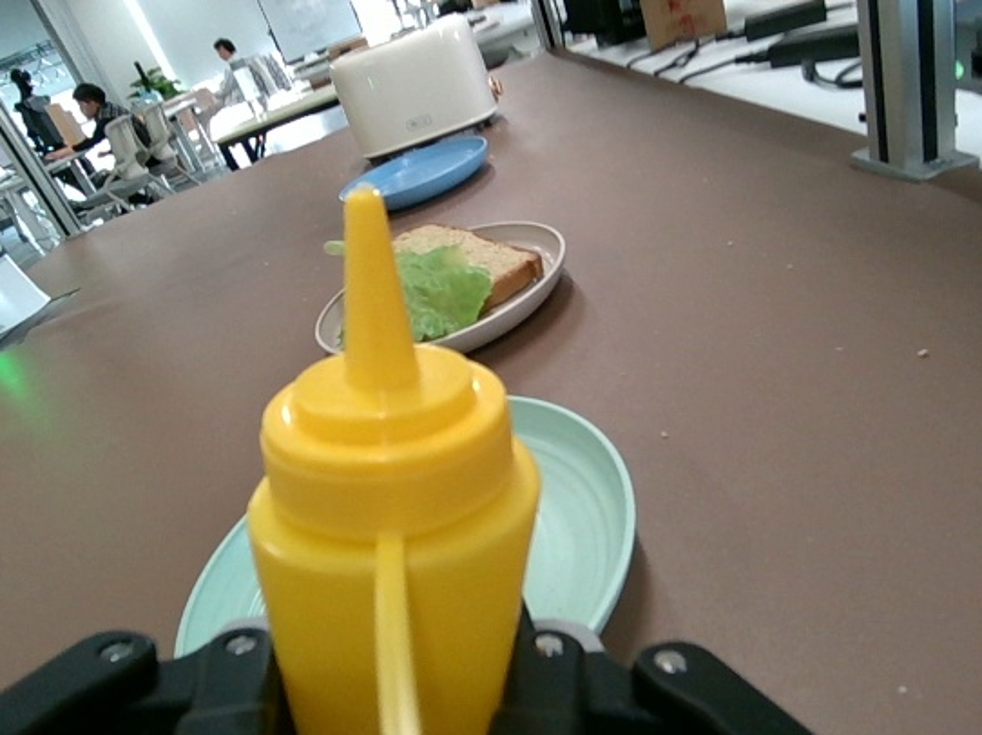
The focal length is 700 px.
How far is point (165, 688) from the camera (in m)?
0.105
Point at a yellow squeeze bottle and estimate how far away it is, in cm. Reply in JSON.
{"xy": [395, 496], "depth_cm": 9.2}
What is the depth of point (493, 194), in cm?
77.2
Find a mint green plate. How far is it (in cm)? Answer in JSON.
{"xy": [586, 522], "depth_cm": 28.8}
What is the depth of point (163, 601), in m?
0.353
